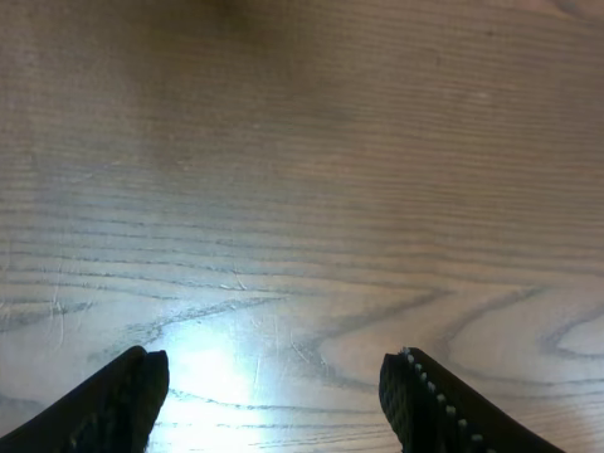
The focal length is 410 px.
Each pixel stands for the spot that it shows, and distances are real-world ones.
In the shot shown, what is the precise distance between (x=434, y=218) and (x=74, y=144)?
0.698ft

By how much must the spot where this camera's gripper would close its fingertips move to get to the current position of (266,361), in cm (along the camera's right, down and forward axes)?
(-1.5, 4.9, 15.5)

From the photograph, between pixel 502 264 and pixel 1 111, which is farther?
pixel 502 264

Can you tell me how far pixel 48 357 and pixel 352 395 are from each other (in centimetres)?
18.7

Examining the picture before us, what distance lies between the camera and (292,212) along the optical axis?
0.237 meters

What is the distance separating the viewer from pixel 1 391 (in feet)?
0.677

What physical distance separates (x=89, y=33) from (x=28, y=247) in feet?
0.361

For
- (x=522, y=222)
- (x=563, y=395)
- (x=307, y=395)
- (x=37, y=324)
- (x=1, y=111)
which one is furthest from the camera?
(x=563, y=395)

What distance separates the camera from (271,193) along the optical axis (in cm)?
23.1

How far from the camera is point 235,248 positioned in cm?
23.1

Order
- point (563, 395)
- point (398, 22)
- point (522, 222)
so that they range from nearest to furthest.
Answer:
point (398, 22), point (522, 222), point (563, 395)

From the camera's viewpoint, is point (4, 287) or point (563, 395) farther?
point (563, 395)

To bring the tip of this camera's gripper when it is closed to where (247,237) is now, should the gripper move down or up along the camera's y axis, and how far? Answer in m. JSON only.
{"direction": "up", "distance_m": 0.028}

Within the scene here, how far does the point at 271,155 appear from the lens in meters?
0.227

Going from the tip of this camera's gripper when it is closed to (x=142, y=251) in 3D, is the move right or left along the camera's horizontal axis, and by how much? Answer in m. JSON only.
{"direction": "left", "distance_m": 0.079}

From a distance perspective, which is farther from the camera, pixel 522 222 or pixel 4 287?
pixel 522 222

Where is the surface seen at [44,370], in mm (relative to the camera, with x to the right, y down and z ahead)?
(-139, 78, 211)

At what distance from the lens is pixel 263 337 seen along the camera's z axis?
0.247 m

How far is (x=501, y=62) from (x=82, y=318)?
0.290 m

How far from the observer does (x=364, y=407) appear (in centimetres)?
27.9

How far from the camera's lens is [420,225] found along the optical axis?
26.5cm

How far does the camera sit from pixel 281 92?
8.75 inches

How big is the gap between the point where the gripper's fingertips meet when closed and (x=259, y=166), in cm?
14.8

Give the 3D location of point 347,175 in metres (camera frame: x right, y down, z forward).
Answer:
(0.027, -0.030, 0.243)

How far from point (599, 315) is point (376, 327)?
7.52 inches

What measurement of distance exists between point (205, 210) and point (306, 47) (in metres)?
0.104

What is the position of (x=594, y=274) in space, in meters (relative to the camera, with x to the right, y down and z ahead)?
(0.219, 0.036, 0.319)
